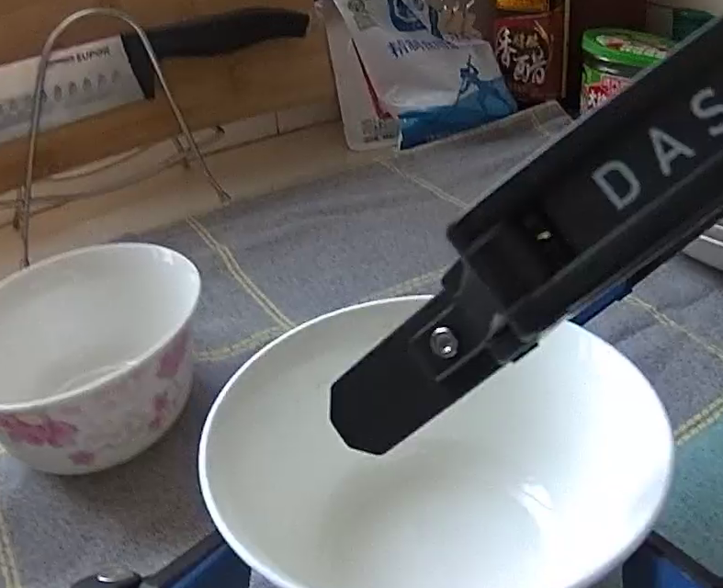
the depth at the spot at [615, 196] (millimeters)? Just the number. 86
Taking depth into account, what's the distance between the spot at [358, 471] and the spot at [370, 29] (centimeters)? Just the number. 43.2
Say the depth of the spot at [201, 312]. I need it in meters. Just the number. 0.342
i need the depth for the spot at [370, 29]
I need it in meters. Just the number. 0.523
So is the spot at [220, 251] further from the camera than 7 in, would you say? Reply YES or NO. YES
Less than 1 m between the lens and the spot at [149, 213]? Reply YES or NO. YES
